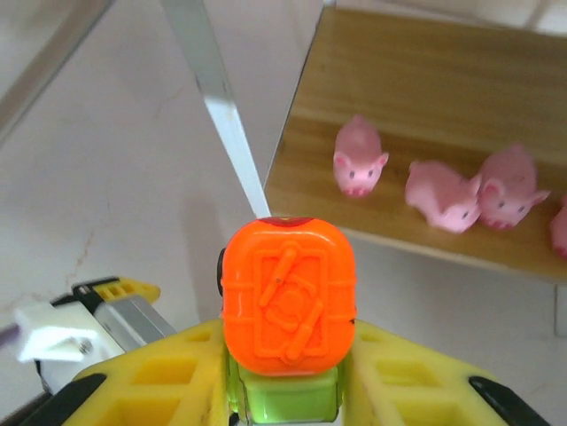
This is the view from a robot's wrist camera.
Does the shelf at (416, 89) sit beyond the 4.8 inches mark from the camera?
yes
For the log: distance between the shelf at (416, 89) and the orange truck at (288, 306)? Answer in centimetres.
24.2
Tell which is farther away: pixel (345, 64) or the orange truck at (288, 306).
pixel (345, 64)
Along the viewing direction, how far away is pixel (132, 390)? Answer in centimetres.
5.9
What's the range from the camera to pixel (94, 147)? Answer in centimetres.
45.7
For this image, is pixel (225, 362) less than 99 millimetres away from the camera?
yes
